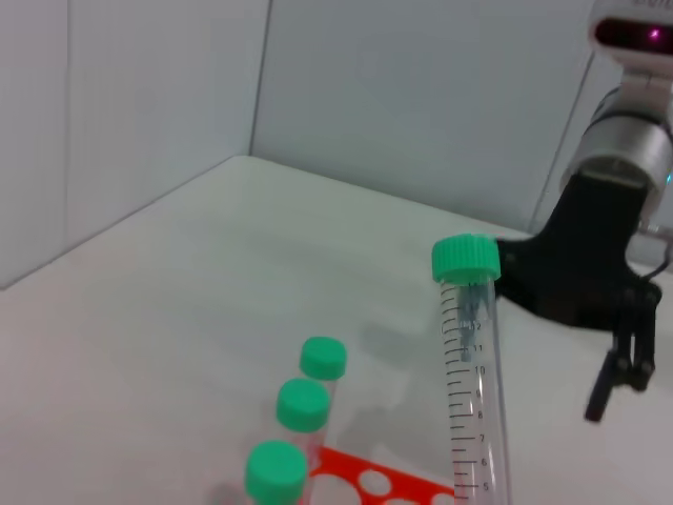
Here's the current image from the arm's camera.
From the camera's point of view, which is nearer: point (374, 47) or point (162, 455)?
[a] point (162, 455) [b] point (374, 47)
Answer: [a] point (162, 455)
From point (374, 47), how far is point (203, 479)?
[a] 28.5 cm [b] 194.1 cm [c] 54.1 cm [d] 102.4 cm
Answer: [c] 54.1 cm
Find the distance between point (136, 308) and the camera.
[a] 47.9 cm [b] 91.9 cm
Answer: [a] 47.9 cm
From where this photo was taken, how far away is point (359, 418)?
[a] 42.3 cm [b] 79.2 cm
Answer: [a] 42.3 cm
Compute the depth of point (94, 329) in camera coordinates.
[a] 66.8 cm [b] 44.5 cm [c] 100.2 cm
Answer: [b] 44.5 cm
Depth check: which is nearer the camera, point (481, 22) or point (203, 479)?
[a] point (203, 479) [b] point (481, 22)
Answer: [a] point (203, 479)
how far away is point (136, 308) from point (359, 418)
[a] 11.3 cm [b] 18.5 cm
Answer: [b] 18.5 cm
